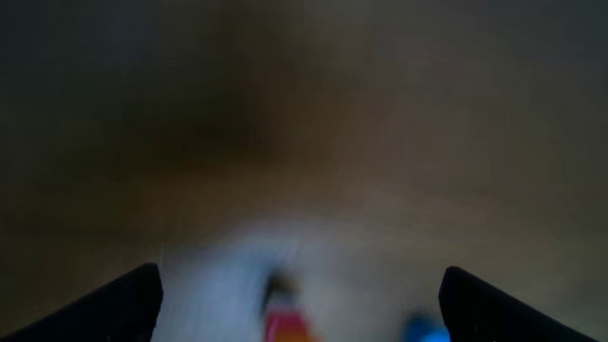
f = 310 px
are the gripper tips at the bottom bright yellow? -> no, the gripper tips are black.
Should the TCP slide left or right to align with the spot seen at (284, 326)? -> Left
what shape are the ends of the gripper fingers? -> they look like dark wedges with slightly rounded tips.
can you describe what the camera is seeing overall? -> it's a dark, very blurry view of a brownish and grey surface, with a paler patch toward the bottom. two black gripper fingers poke in from the lower corners. between them there's a blurry red or pink thing with a dark top, and a bit of something blue near the right finger.
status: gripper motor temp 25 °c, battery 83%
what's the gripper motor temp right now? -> the gripper motor is at 25 °c.
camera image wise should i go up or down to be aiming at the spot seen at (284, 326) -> Down
